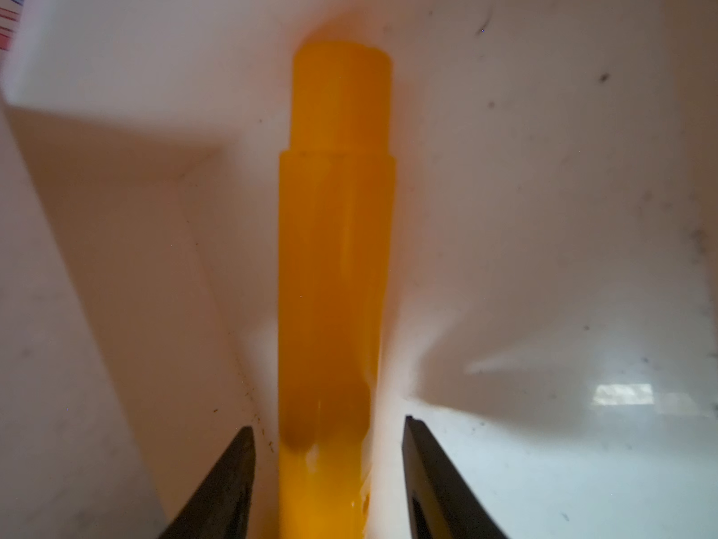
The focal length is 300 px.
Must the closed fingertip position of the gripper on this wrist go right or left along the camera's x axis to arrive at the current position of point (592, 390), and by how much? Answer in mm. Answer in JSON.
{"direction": "right", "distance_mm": 75}

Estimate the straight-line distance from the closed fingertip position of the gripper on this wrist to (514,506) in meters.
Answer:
0.072

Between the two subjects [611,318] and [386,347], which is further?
[386,347]

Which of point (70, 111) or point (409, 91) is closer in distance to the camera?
point (70, 111)

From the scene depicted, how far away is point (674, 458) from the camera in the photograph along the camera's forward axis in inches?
3.43

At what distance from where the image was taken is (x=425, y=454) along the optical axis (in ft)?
0.266

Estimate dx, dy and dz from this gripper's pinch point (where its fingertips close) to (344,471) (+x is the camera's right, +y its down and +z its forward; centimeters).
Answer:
(0.4, 1.0, 0.2)

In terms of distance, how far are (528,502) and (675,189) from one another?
9.9cm

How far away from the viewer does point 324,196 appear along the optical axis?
8.3cm

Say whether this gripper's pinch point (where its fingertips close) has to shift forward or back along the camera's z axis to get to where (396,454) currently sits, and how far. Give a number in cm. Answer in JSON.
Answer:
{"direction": "forward", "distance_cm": 3.3}

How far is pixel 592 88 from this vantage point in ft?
0.244

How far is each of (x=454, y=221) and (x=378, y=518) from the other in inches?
4.93

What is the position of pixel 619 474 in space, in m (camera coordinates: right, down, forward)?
(0.074, 0.054, 0.094)

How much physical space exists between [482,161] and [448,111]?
0.054 ft

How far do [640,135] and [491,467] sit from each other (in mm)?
104

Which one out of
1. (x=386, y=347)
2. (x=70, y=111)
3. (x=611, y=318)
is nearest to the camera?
(x=70, y=111)

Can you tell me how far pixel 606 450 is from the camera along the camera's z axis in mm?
94

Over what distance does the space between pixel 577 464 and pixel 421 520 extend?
0.053 metres

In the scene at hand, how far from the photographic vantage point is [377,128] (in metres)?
0.085

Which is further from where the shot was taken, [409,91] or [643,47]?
[409,91]

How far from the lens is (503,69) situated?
0.262ft

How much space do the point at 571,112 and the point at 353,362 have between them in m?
0.082

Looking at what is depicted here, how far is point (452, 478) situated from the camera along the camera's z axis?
7.3 centimetres

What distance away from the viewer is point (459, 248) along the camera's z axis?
10.0cm

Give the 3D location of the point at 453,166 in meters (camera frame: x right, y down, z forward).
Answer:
(0.027, -0.029, 0.094)

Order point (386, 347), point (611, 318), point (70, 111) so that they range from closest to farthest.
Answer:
point (70, 111) → point (611, 318) → point (386, 347)

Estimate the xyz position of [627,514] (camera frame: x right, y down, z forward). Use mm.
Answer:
(77, 66, 95)
